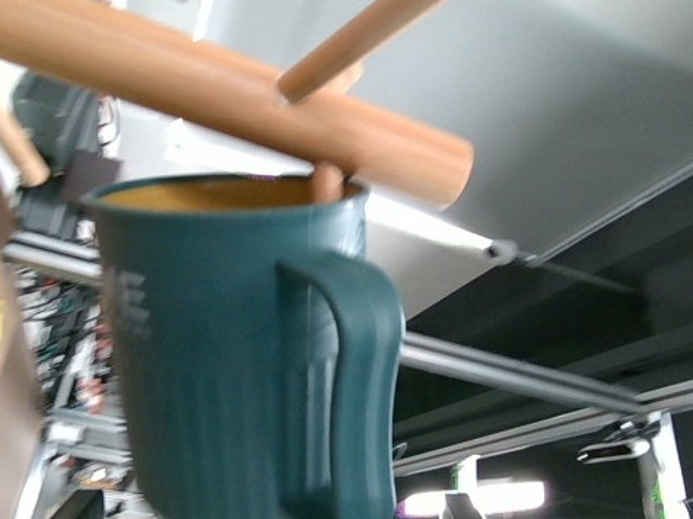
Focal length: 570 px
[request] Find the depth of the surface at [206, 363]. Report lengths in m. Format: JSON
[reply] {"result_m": 0.149}
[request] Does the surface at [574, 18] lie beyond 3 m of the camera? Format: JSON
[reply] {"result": false}
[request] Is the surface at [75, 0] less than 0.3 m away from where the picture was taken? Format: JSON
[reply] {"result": true}
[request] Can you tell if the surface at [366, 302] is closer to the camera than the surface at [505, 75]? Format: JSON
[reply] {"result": true}
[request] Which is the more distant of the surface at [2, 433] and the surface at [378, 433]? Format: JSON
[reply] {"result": "surface at [2, 433]"}
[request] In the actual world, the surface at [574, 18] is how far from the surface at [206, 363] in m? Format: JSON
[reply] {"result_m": 2.778}
